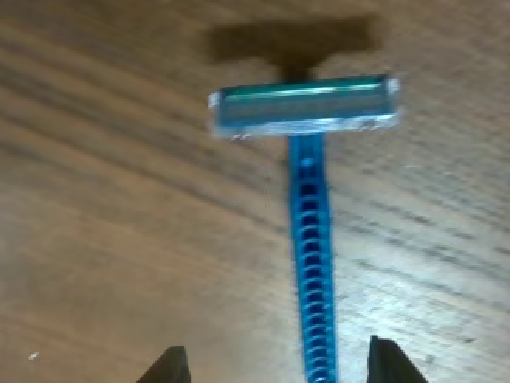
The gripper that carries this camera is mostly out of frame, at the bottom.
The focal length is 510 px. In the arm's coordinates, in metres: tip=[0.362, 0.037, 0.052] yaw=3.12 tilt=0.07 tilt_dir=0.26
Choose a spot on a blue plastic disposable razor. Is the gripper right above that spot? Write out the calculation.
Blue plastic disposable razor: at (310, 253)
Where the gripper would land: (273, 219)
Gap right in the picture ≈ 0.011 m
Gap up in the picture ≈ -0.006 m
Picture right, in the arm's axes = (cos(yaw), sin(yaw)) = (cos(3.12), sin(3.12)) = (-1.000, 0.022)
Picture up, in the arm's axes = (-sin(yaw), cos(yaw)) = (-0.022, -1.000)
Move = gap right × picture right + gap up × picture up = 0.011 × (-1.000, 0.022) + (-0.006) × (-0.022, -1.000) = (-0.011, 0.006) m
Target = tip + move = (0.362, 0.037) + (-0.011, 0.006) = (0.351, 0.043) m
Distance to move = √((-0.011)² + 0.006²) = 0.013 m
Lined up (within 0.02 m)? 0.013 < 0.02, so yes
